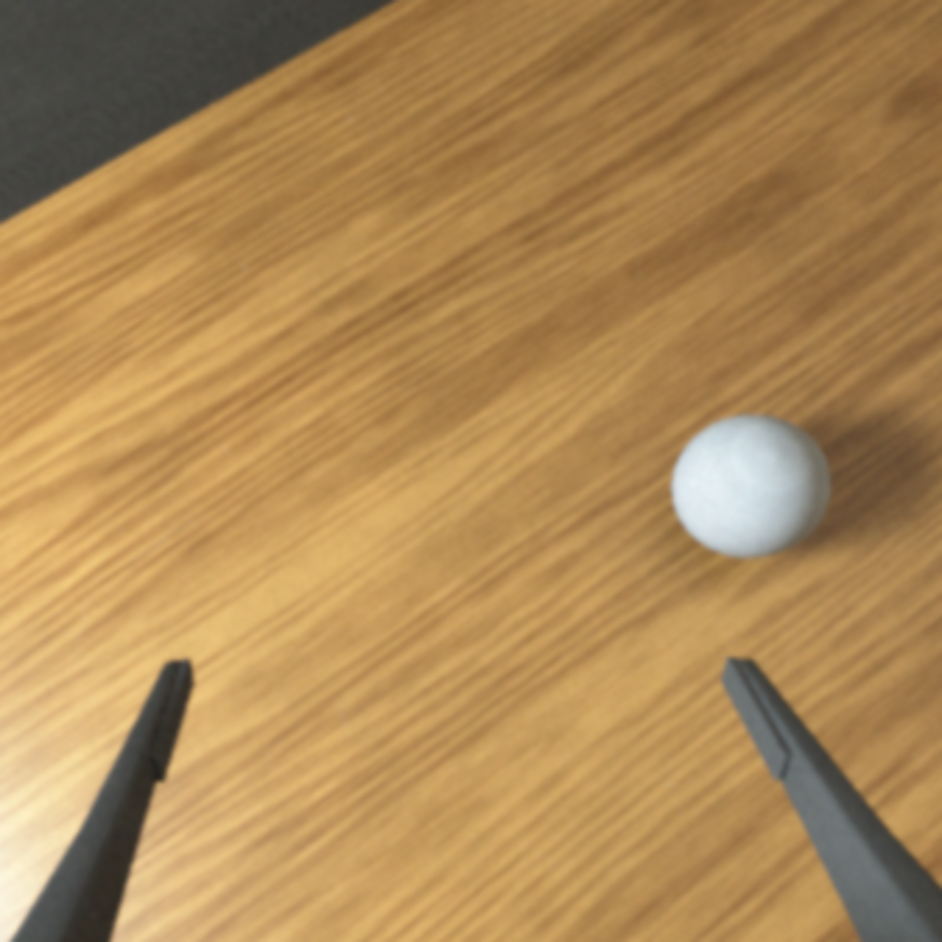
### In the left-right direction, how far is the ball from the fingers in mm? Reply in plain English.
Compared with the fingertips, the ball sits off to the side by 119 millimetres right.

### Pixel (683, 842) relative to the end effector axis, up/down, as seen from the wrist camera in mm? Reply in plain English.
From the hand camera's perspective, pixel (683, 842) is offset from the gripper centerline by 145 millimetres down.

### Are the gripper and pixel (621, 336) aligned to within 50 millimetres? True or false?
false

